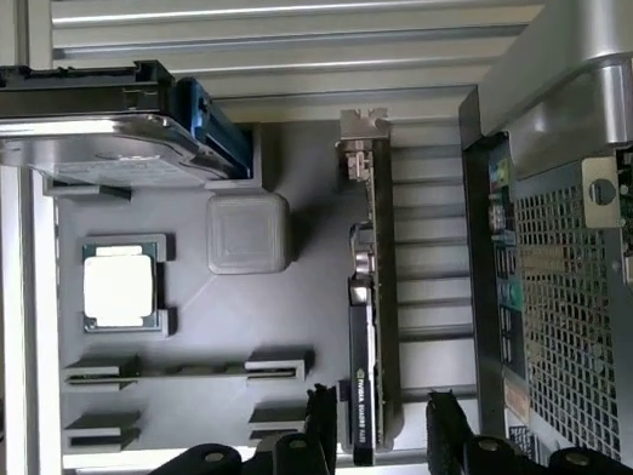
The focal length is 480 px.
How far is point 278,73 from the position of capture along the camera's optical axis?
0.319 metres

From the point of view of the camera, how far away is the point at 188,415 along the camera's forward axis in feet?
1.026

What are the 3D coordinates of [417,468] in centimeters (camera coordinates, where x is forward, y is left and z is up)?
(31.0, -6.6, -15.0)

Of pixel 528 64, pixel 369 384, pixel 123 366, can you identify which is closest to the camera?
pixel 528 64

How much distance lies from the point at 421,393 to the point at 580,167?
198 millimetres

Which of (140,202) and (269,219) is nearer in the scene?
(269,219)

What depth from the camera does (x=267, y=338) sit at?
0.312 m

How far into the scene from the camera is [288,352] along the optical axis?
311 millimetres

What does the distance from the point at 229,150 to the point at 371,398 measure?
141mm

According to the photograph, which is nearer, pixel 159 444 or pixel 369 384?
pixel 369 384

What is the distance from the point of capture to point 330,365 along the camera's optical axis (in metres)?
0.310

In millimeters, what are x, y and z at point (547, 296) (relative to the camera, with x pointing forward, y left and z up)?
(218, -109, -28)

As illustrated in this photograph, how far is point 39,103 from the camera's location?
0.545ft

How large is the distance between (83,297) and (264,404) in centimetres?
13.4

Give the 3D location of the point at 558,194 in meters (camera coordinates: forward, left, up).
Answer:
(0.199, -0.104, 0.019)

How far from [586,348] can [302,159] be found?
0.198 m

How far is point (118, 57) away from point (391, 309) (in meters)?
0.249

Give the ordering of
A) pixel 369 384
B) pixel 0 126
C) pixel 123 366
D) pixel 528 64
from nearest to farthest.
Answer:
pixel 0 126, pixel 528 64, pixel 369 384, pixel 123 366

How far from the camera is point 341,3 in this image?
31.7cm

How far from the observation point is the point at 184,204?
1.031 feet

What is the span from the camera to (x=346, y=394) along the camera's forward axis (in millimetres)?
291

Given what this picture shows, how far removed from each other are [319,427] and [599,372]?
118 mm

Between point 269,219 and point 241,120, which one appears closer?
point 269,219
